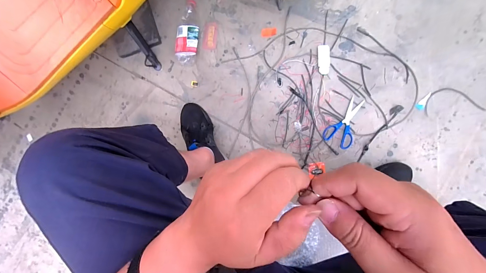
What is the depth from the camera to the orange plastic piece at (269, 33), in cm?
71.7
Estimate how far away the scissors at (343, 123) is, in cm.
68.1
